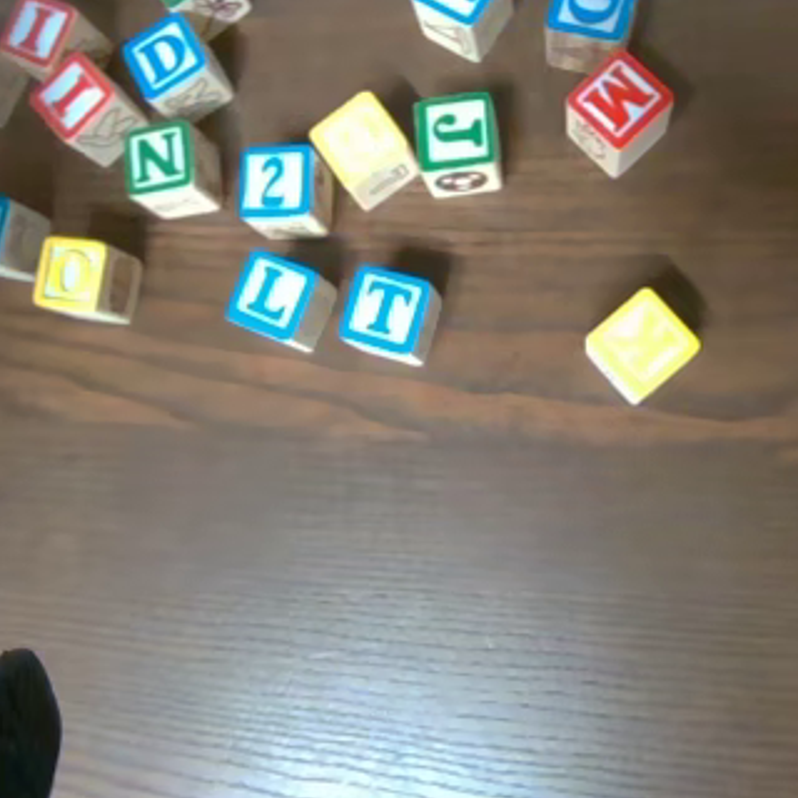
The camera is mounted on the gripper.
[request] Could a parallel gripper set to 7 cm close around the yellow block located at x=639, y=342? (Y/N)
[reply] Y
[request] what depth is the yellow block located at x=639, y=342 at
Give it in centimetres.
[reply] about 29.2 cm
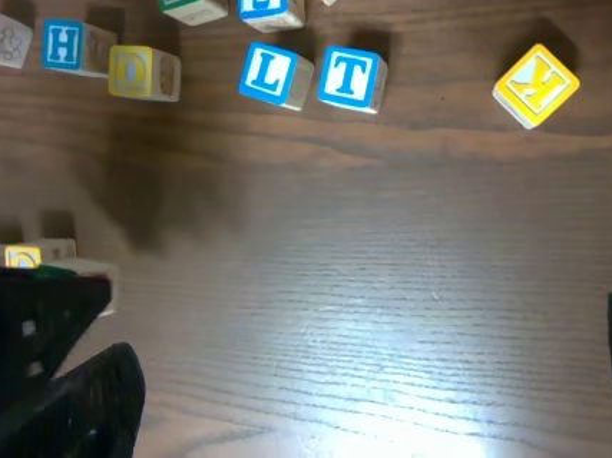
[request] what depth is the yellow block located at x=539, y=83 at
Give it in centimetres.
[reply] about 22.8 cm
